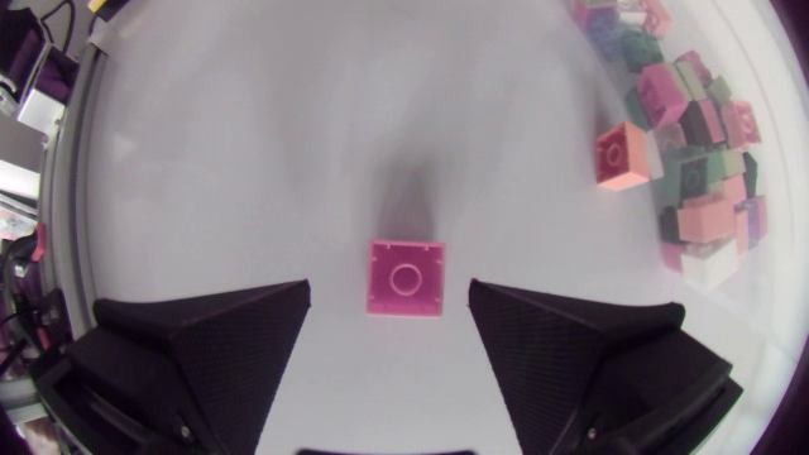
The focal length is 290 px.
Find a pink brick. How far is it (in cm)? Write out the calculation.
Position in the image: (406, 263)
Edge pixels: (369, 277), (441, 280)
Size in the image = √((441 - 369)² + (280 - 277)²) = 72 px
Actual size ≈ 3.0 cm
Distance = focal length · actual size / size in the image = 290 · 3.0 / 72 = 12.1 cm
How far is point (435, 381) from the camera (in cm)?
13.1
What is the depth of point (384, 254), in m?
0.121
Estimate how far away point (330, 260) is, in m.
0.140
